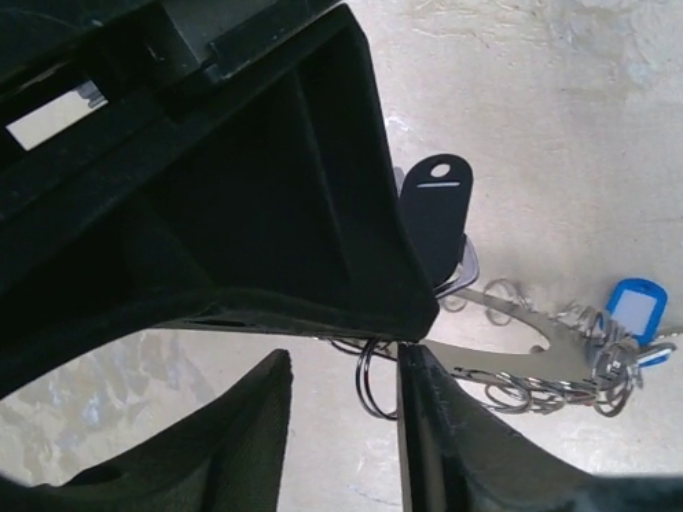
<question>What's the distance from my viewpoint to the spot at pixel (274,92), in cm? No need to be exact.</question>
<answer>10 cm</answer>
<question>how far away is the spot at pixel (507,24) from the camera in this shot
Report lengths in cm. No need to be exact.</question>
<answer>28 cm</answer>
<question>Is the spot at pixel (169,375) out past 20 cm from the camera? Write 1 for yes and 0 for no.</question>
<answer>1</answer>
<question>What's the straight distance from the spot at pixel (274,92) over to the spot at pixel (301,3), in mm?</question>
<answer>17 mm</answer>
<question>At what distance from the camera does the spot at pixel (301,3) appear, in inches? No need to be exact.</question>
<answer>4 in</answer>
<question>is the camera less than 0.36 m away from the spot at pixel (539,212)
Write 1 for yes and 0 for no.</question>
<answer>1</answer>
